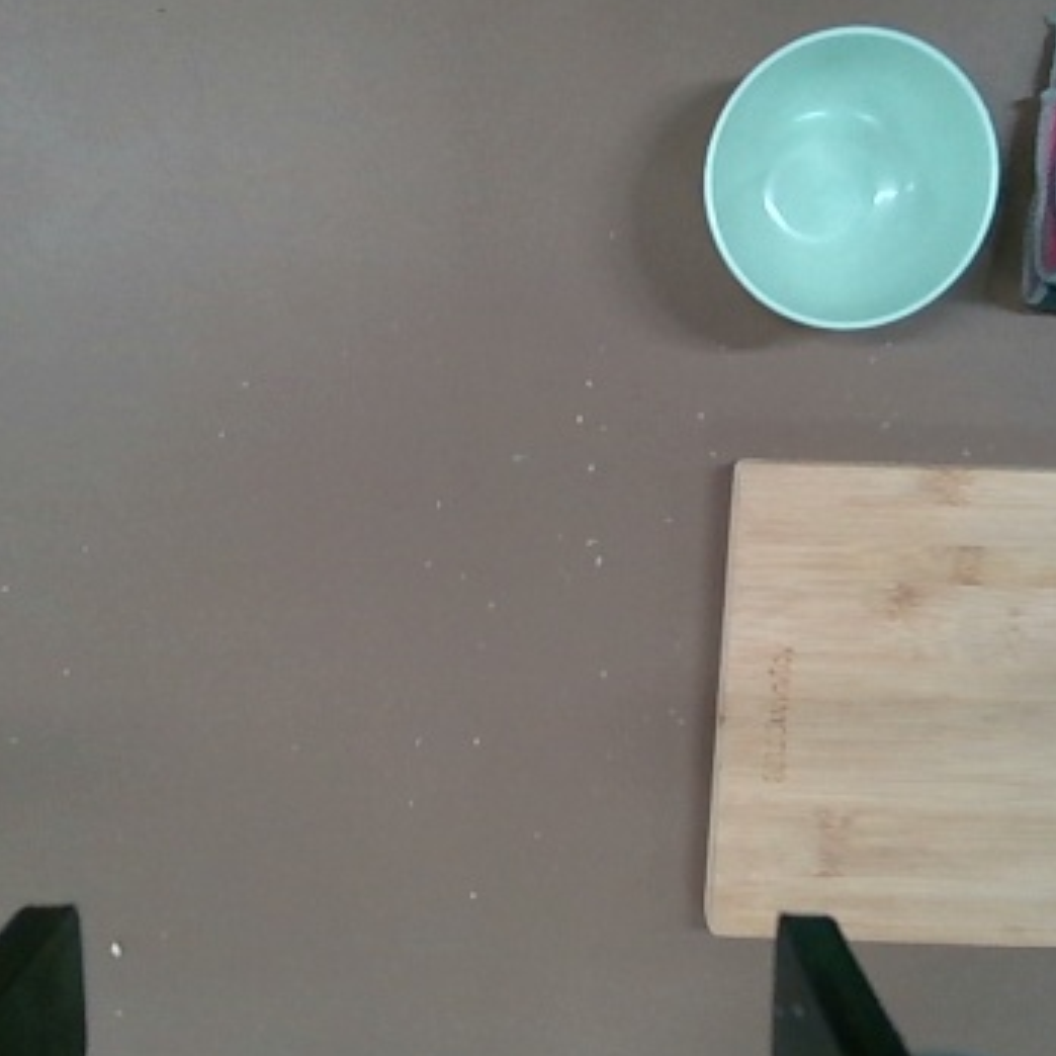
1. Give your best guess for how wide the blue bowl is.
approximately 11.8 cm
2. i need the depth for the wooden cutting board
approximately 56.6 cm
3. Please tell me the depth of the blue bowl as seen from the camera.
approximately 51.4 cm
